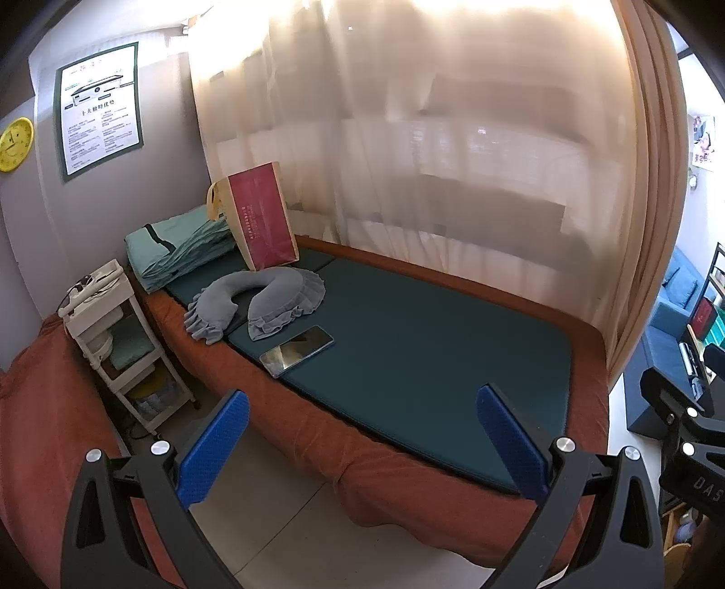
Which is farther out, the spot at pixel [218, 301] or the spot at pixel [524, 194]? I'd go with the spot at pixel [218, 301].
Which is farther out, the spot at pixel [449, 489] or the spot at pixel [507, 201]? I'd go with the spot at pixel [507, 201].
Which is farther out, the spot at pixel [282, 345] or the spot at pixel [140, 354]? I'd go with the spot at pixel [140, 354].
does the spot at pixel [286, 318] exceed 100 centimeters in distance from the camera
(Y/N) N
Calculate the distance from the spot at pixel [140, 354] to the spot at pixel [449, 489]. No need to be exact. Straight line: 121 centimeters.
